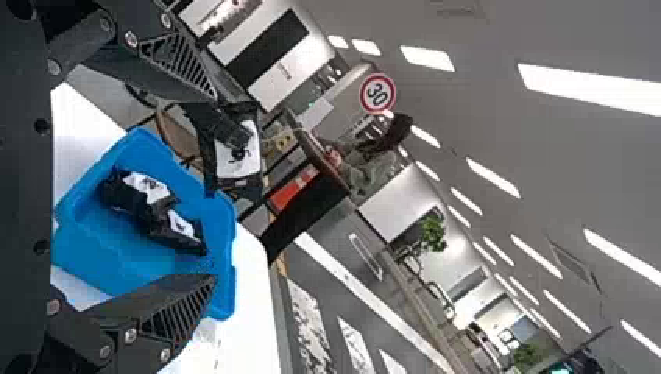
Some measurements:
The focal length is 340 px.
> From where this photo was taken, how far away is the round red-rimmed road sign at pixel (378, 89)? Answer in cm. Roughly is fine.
402 cm.
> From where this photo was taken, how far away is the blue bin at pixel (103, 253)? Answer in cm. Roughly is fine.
36 cm.
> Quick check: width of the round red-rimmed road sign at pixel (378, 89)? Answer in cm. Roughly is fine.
41 cm.
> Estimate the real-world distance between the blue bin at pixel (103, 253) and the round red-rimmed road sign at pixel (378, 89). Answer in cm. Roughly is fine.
393 cm.
